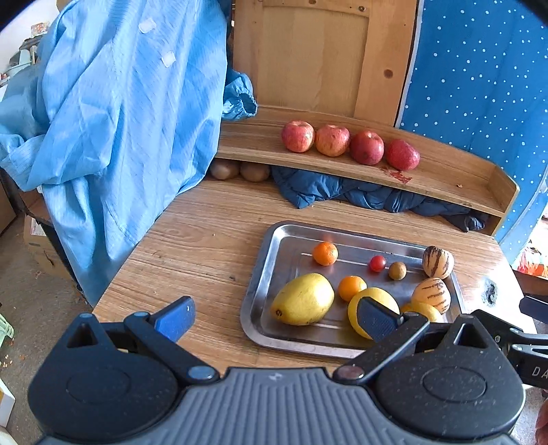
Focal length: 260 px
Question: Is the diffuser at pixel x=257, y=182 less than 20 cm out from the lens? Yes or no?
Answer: I'd need a view that shows the diffuser, and this one doesn't.

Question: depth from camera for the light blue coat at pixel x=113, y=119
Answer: 23.5 cm.

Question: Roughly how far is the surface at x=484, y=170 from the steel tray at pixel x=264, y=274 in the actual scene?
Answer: 55.5 cm.

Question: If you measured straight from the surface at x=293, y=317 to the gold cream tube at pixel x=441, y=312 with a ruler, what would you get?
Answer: I don't see the gold cream tube anywhere in the frame.

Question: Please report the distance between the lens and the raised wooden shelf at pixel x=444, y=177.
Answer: 45.2 cm.

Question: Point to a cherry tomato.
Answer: x=377, y=263

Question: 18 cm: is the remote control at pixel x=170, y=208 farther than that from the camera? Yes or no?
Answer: I can't spot any remote control.

